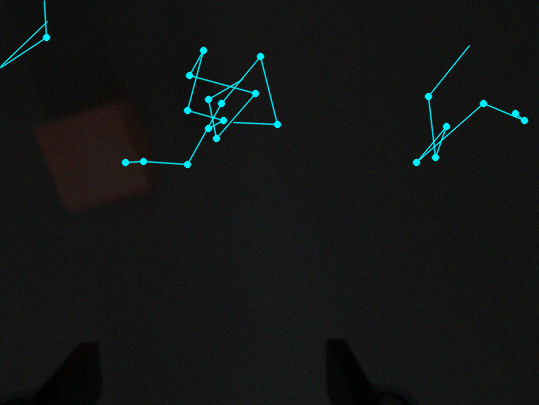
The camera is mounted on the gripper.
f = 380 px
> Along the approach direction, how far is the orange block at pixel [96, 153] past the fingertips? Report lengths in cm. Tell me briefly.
Roughly 11.2 cm.
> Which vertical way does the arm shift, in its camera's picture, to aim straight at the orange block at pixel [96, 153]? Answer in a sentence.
Nudge it up.
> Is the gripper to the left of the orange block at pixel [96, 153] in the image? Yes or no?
No.
